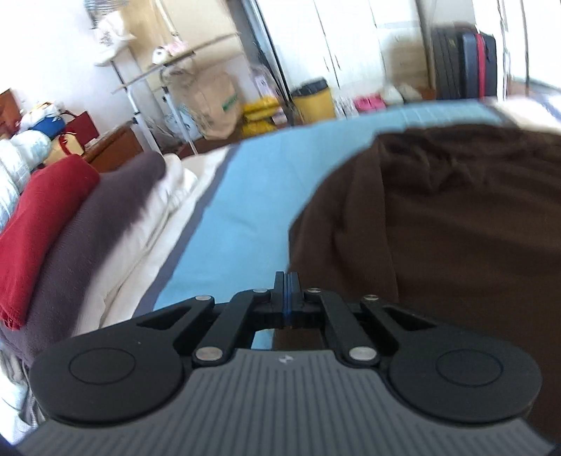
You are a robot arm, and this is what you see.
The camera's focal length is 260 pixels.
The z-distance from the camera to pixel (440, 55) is 91.0 centimetres.
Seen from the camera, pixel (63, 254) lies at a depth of 22.4 centimetres.
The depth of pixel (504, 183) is 21.2 centimetres.
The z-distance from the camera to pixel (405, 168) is 25.4 centimetres.
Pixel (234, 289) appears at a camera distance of 25.8 centimetres.
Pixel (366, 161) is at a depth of 26.6 centimetres.
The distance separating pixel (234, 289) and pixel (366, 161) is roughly 19.2 centimetres.
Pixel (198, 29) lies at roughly 131.8 centimetres from the camera.
